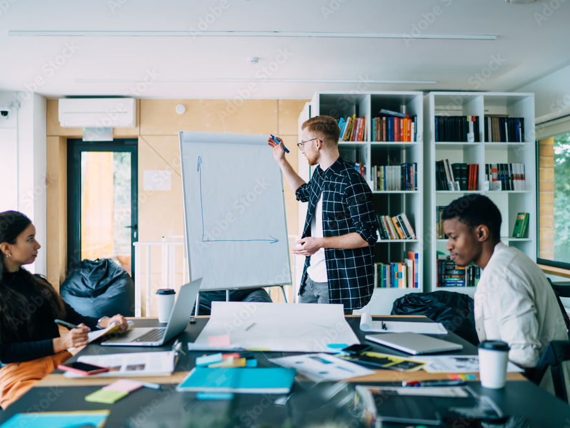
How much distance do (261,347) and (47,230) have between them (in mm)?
4330

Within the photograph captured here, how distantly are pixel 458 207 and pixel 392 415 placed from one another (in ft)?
2.71

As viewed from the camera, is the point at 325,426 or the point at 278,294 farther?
the point at 278,294

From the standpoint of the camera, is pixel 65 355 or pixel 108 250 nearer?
pixel 65 355

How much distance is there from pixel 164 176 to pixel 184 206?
2758mm

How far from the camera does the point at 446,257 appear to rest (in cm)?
410

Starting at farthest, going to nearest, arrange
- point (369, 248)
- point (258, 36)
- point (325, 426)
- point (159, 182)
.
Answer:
point (159, 182)
point (258, 36)
point (369, 248)
point (325, 426)

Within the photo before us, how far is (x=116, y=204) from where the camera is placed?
503 cm

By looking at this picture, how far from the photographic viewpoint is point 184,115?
15.8ft

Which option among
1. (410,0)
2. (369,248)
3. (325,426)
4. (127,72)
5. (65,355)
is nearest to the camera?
(325,426)

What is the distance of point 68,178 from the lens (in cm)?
504

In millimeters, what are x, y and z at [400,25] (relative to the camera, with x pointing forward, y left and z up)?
(3000, -796, 1295)

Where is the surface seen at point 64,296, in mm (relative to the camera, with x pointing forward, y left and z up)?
(4465, 2235, -832)

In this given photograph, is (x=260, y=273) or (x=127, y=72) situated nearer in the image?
(x=260, y=273)

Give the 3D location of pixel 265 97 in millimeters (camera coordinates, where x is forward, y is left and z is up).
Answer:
(4766, 209, 1272)

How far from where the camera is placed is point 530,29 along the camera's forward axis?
9.83 ft

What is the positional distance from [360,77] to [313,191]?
230 cm

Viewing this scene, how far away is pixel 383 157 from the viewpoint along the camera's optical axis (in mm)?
4465

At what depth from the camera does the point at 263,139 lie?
250 centimetres

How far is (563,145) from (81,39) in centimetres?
433

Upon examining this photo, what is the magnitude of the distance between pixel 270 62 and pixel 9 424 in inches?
131

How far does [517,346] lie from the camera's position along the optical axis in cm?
118

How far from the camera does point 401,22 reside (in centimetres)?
295
